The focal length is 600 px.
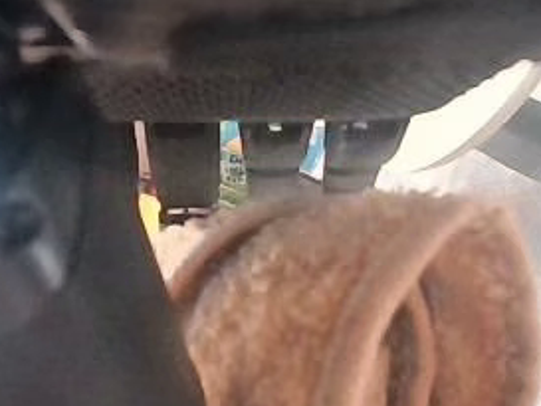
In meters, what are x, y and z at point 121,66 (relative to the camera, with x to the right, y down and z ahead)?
(-0.015, -0.013, 0.060)

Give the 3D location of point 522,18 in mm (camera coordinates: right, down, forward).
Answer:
(22, -16, 59)

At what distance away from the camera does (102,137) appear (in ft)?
0.201

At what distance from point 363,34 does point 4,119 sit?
0.033 metres

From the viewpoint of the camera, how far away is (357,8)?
2.20 inches

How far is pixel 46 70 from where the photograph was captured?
57 millimetres

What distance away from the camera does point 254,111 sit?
0.225 ft

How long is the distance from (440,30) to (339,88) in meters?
0.011

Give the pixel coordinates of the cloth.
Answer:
[381, 385]

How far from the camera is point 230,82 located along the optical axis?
0.063 m

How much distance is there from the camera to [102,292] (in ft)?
0.196

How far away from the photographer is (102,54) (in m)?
0.058

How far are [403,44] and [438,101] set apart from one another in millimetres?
13

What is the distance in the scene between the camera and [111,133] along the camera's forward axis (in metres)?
0.064
